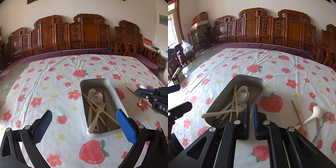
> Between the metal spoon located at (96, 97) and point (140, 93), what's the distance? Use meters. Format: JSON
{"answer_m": 0.158}
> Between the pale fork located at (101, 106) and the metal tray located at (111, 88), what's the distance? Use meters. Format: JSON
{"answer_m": 0.080}
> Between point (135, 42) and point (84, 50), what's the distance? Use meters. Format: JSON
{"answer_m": 1.067}
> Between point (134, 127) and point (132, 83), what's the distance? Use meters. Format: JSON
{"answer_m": 0.390}
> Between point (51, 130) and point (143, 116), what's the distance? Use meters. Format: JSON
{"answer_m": 0.344}
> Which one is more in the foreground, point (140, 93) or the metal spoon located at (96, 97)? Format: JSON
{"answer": "point (140, 93)"}
